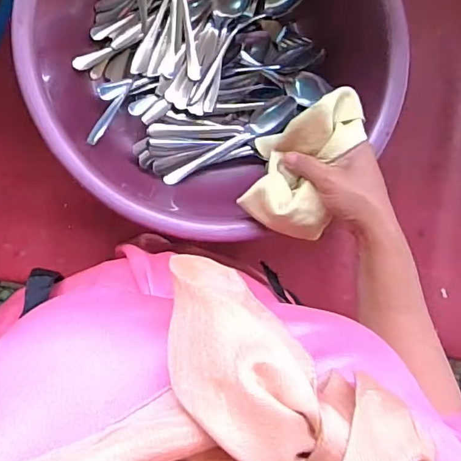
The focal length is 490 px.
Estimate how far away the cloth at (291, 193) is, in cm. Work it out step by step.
Edges: (345, 87), (278, 233)
True span ≈ 15.0 cm
Span in pixels = √((345 − 278)² + (233 − 87)²) = 161 px
Depth = focal length × true span / span in pixels = 490 × 15.0 / 161 = 45.7 cm
